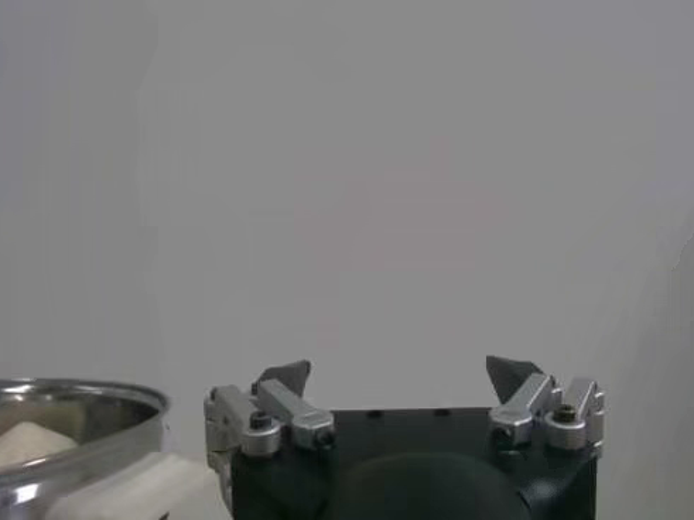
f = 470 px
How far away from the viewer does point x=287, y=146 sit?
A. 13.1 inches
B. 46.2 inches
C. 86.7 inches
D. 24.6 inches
D
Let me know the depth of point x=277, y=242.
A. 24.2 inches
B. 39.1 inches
A
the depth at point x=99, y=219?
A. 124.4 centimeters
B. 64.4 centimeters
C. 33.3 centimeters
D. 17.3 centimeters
B
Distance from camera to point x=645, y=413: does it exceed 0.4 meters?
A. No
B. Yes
B
